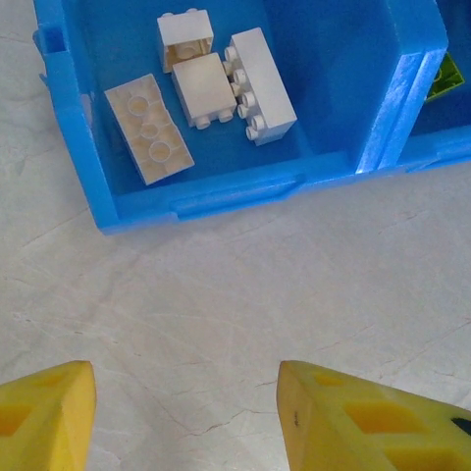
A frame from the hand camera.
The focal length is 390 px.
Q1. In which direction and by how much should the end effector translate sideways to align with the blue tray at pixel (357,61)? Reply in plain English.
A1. 8.6 cm right or so.

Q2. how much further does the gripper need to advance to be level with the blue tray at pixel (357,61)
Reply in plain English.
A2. Looks like 13.9 cm.

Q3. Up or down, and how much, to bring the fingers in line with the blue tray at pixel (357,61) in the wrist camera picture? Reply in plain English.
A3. Shift 6.8 cm up to line up.

